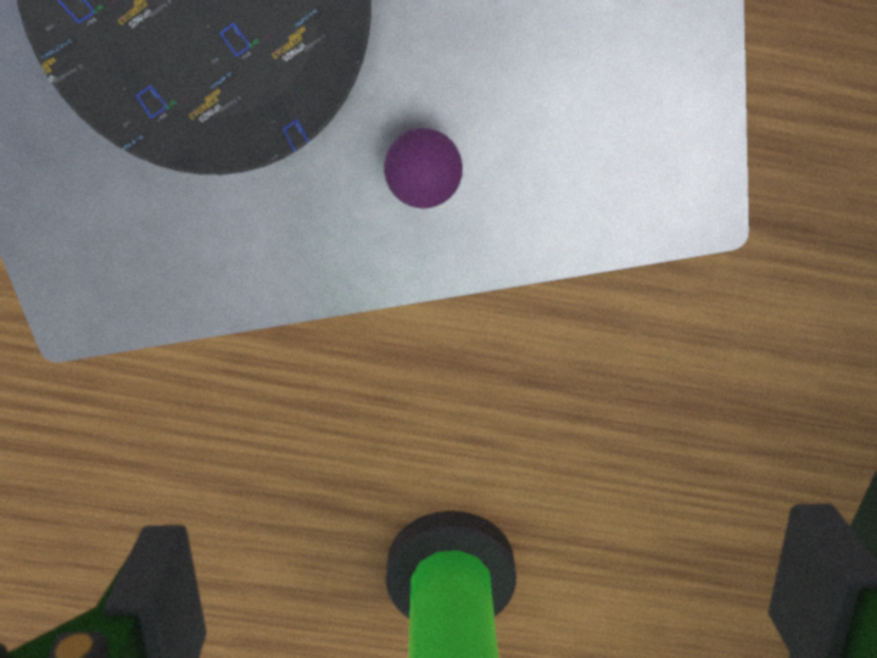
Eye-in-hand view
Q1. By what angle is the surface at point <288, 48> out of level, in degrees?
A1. 0°

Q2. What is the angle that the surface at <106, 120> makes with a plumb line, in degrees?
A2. 53°

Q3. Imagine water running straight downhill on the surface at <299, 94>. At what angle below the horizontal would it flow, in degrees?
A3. 32°

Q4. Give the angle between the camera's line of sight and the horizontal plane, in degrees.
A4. 67°

